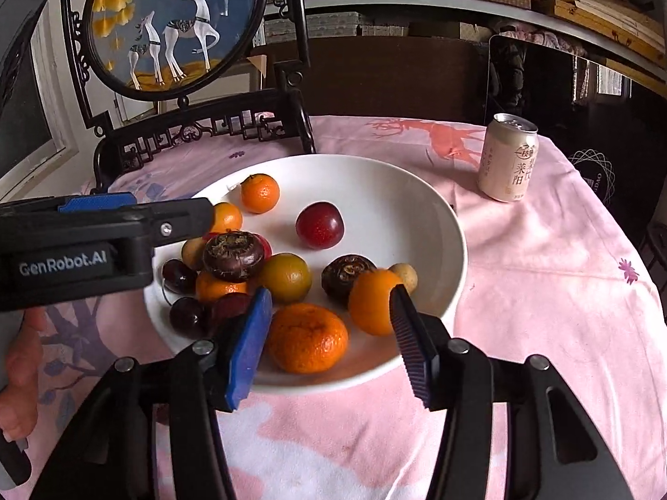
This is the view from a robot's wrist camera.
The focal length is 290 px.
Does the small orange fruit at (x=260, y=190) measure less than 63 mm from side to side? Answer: Yes
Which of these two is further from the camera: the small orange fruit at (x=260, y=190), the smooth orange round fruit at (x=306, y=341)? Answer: small orange fruit
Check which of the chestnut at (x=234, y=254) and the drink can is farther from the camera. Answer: drink can
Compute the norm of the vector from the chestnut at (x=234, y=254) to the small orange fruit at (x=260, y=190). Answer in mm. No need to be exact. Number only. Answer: 109
